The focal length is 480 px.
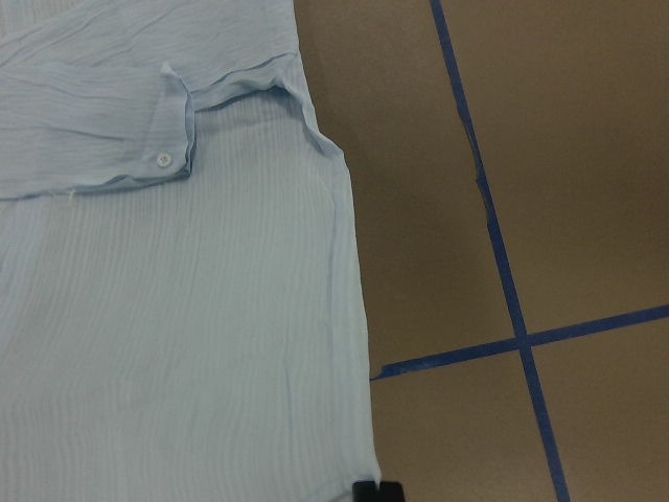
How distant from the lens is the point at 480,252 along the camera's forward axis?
16.06 inches

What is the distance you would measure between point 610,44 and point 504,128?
128 mm

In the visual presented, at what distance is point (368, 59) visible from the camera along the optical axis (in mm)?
441

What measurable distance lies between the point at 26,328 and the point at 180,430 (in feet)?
0.473

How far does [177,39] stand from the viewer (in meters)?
0.447

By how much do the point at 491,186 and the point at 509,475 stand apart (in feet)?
0.770

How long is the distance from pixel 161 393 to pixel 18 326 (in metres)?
0.128

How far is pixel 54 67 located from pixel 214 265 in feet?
0.858

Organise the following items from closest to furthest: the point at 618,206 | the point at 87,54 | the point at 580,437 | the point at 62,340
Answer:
the point at 62,340
the point at 580,437
the point at 618,206
the point at 87,54

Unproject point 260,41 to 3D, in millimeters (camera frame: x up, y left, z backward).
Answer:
(191, 69, -444)

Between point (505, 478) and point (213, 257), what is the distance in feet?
0.935

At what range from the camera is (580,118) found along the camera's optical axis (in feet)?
1.395

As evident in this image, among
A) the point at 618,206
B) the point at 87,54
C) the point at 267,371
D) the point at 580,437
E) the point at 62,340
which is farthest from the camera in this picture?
the point at 87,54

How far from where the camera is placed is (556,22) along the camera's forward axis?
0.441 meters

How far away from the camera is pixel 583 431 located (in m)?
0.382

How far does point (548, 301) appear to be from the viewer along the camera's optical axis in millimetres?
399

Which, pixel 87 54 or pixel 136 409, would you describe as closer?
pixel 136 409

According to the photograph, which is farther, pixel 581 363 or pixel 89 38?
pixel 89 38

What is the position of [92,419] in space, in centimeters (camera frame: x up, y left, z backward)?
(-11.9, 17.0, -33.7)

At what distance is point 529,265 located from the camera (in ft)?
1.328

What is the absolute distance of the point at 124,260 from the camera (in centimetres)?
37.3

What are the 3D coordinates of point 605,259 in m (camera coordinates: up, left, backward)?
(-0.009, -0.225, -0.403)
